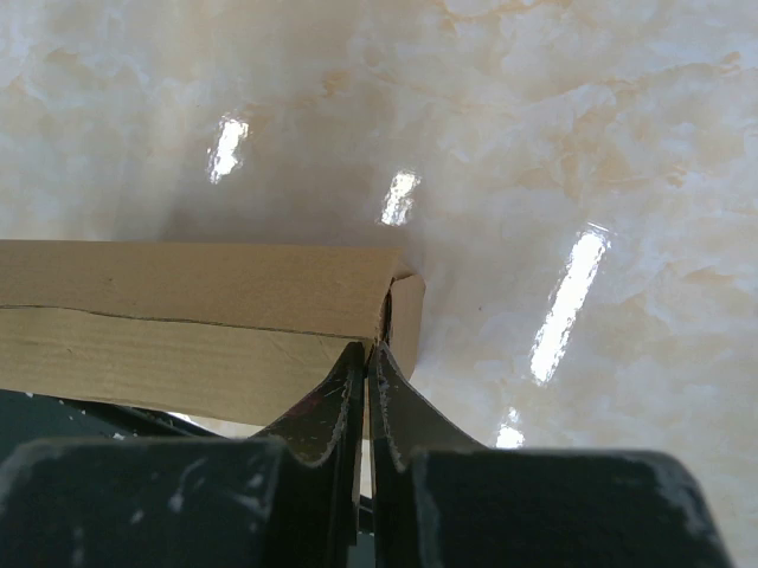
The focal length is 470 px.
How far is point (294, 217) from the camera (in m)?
0.244
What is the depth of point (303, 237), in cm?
24.5
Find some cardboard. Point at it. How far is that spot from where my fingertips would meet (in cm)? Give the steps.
Where the fingertips would meet: pixel (367, 350), depth ≈ 14.9 cm
Cardboard: pixel (225, 331), depth ≈ 15.0 cm
Ahead = object depth - fingertip depth = 15.0 - 14.9 = 0.1 cm
Right of the fingertips ≈ -4.6 cm
Down from the fingertips ≈ -0.6 cm
Total distance = √(ahead² + right² + down²) = √(0.1² + (-4.6)² + (-0.6)²) = 4.6 cm
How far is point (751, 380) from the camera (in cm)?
21.9
